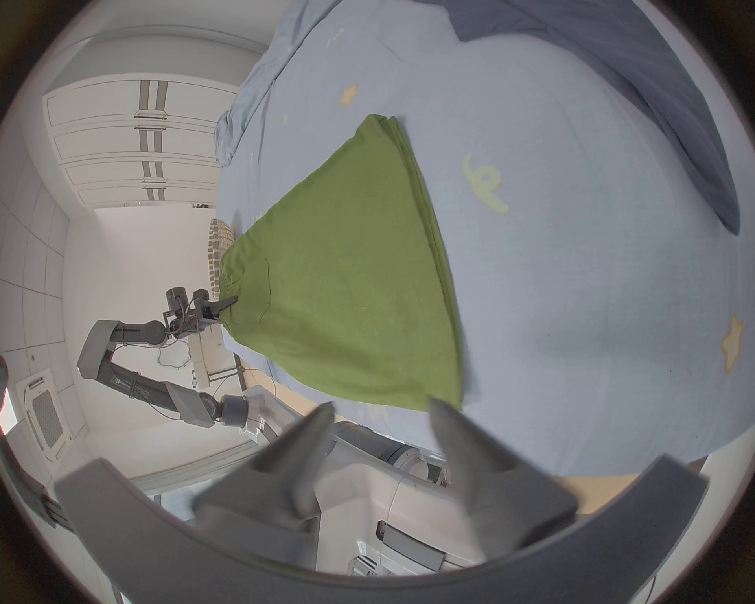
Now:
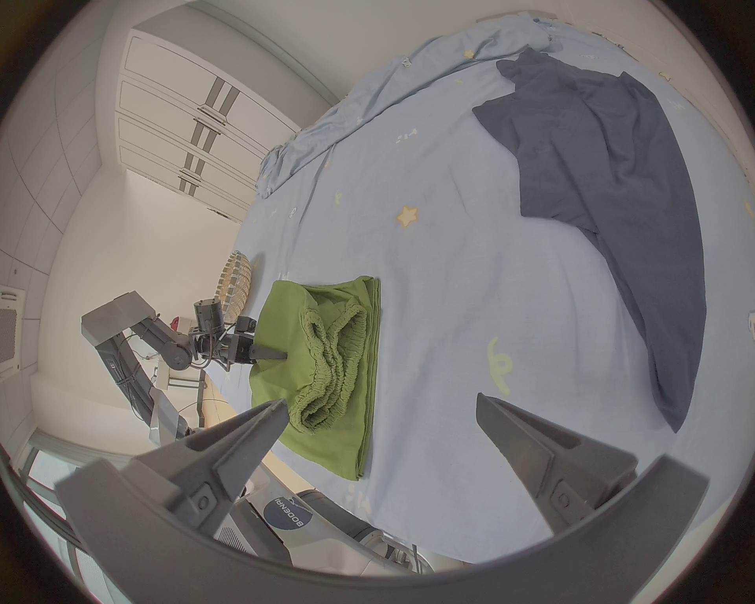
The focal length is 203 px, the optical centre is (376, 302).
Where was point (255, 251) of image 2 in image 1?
[232, 214]
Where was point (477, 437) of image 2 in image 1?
[483, 281]
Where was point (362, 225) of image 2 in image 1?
[310, 126]
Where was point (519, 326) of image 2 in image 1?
[492, 131]
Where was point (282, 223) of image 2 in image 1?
[246, 174]
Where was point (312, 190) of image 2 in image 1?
[262, 129]
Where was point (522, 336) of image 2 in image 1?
[500, 139]
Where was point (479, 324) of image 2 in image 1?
[445, 147]
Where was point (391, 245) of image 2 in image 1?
[339, 126]
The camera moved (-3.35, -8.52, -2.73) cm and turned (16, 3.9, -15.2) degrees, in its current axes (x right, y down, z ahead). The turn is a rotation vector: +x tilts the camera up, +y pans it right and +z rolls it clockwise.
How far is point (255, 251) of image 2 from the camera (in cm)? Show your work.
Same point in image 1: (232, 214)
Lens distortion: too large to triangulate
Depth by eye: about 70.7 cm
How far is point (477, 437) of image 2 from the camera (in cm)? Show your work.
Same point in image 1: (483, 281)
Lens distortion: too large to triangulate
Depth by eye: about 15.6 cm
